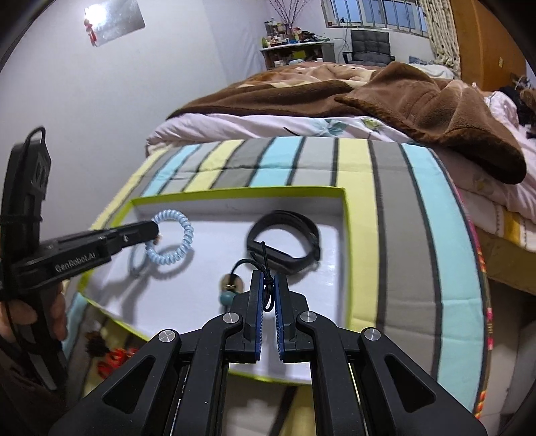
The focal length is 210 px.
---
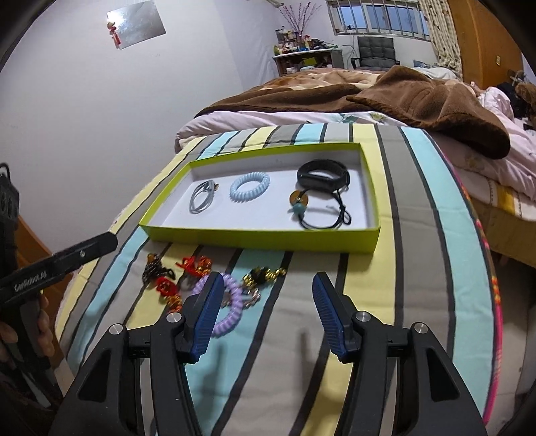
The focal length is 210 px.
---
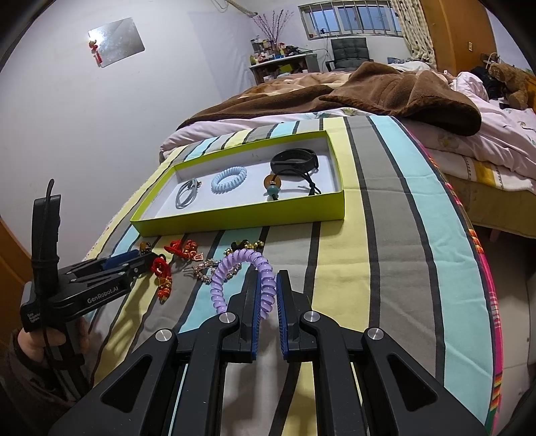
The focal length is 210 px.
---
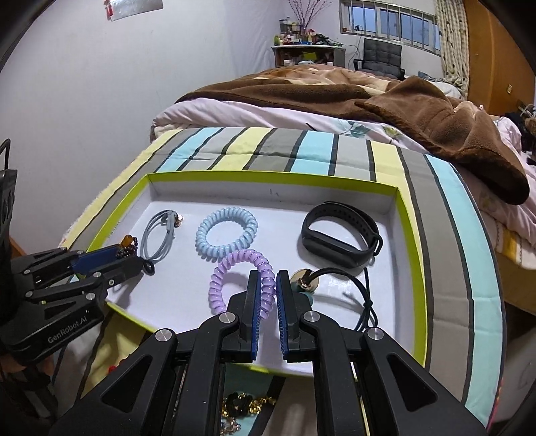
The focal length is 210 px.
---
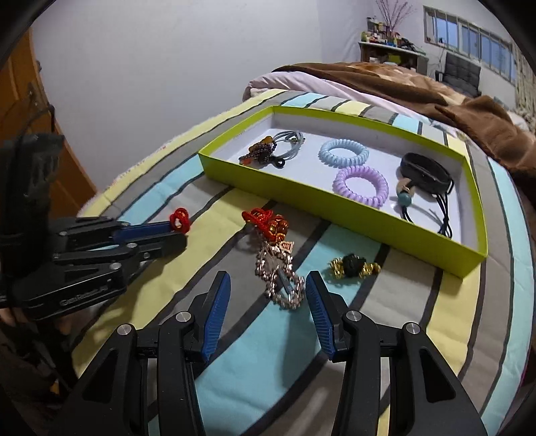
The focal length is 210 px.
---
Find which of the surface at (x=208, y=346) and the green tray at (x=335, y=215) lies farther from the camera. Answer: green tray at (x=335, y=215)
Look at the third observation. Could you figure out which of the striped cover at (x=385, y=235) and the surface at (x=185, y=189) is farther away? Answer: surface at (x=185, y=189)
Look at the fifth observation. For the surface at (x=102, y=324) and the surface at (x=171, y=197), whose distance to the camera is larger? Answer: surface at (x=171, y=197)
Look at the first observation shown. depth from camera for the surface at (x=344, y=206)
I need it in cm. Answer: 16.3
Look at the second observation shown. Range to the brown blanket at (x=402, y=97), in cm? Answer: 43.5
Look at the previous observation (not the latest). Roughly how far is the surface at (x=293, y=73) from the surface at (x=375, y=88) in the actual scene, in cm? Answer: 37.9
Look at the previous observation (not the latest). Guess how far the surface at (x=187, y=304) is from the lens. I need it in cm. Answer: 14.0
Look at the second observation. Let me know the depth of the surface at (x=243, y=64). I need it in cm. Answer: 155.3
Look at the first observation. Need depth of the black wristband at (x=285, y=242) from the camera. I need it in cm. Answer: 18.2
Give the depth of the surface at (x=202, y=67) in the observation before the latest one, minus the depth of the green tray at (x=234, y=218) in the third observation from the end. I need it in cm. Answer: 96.9
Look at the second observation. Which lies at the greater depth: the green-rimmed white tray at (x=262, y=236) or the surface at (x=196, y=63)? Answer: surface at (x=196, y=63)
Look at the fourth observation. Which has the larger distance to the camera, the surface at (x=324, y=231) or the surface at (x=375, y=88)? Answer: surface at (x=375, y=88)
